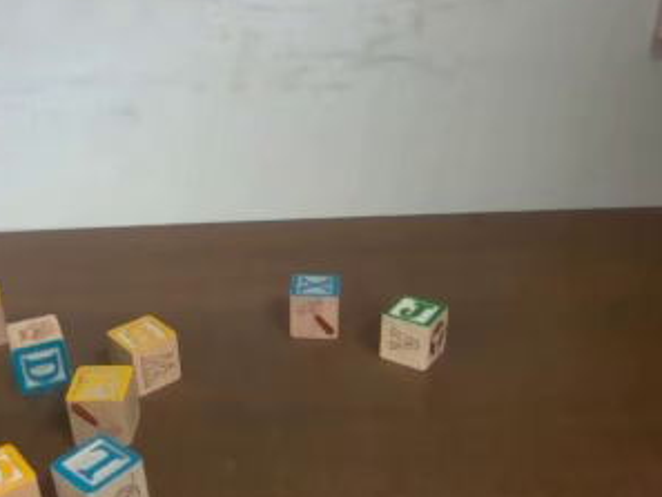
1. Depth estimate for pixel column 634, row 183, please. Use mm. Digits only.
693
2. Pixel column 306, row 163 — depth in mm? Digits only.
641
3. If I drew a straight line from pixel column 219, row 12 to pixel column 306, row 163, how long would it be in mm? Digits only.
145
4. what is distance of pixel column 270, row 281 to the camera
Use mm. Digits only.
549
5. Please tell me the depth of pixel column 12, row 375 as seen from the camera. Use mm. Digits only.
426
